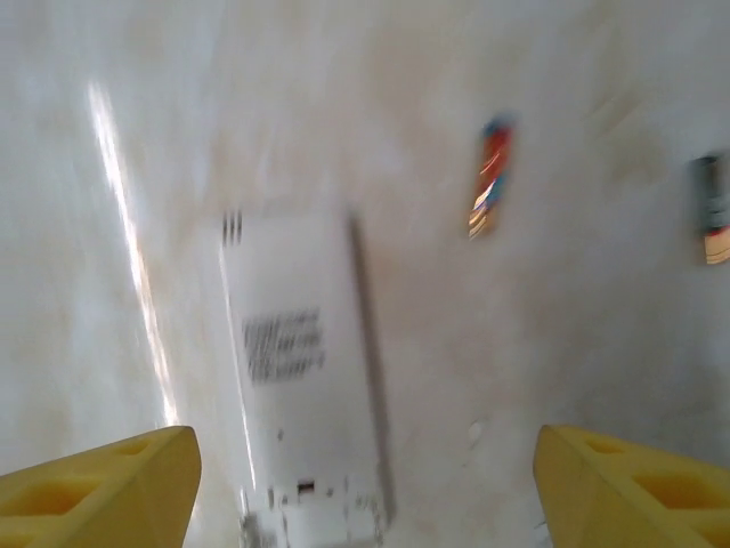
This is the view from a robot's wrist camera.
What is the Euclidean distance between the surface at (25,291) and the surface at (280,154)? Measure in mm.
103
Measure the straight-line distance from the surface at (86,148) to the surface at (494,411). Measure in mm.
181
The surface at (280,154) — depth? Measure in mm.
166
Estimate how far the surface at (486,186) lies from the surface at (427,240) in the physical scene. Measure in mm.
31
Could you estimate how far the surface at (486,186) is from the camera? Measure in mm.
174
How far away does the surface at (427,240) sit from the point where this was shot? Measure in mm.
172
